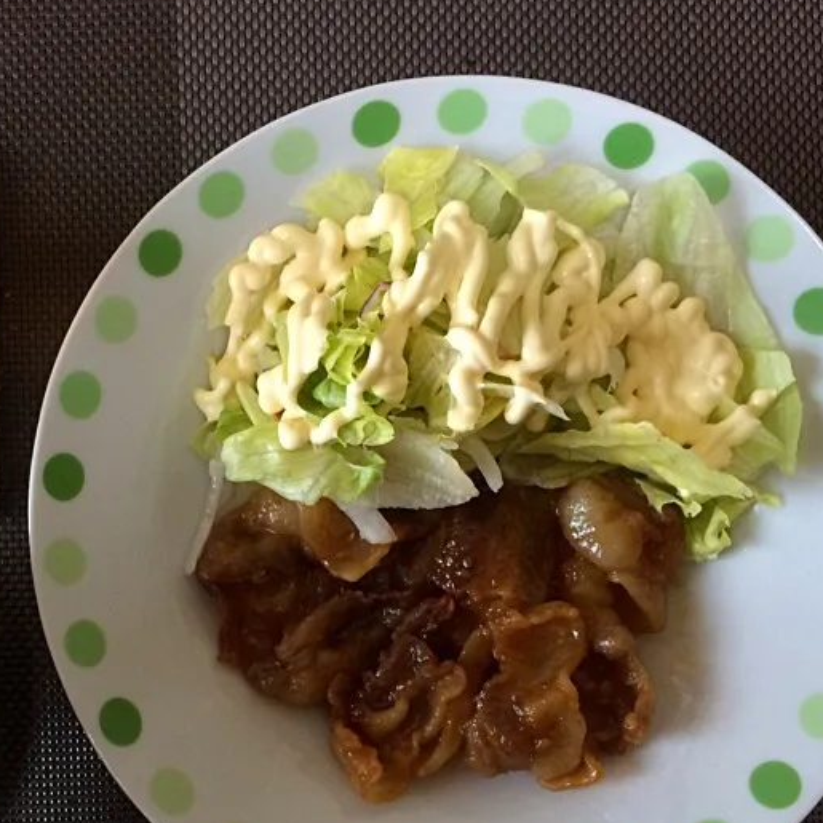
Along the camera's viewing axis, the meat portion on plate at column 454, row 627 is 40.2 cm out.
Going straight from the shredded lettuce at column 553, row 435 to the meat portion on plate at column 454, row 627 covers 5.3 cm.
The camera sees the shredded lettuce at column 553, row 435 at a depth of 39.8 cm.
The spot at pixel column 663, row 465 and the spot at pixel column 454, row 579 are 5.7 cm apart.
Taking the spot at pixel column 663, row 465 as the reference, the spot at pixel column 711, row 90 is farther away by 6.3 cm.
The distance separating the spot at pixel column 205, row 120 and the spot at pixel column 711, row 90 is roughly 14.2 cm.
The range from the camera to the spot at pixel column 454, row 579 is 40.0 cm.
Looking through the camera, the spot at pixel column 205, row 120 is about 45.1 cm away.
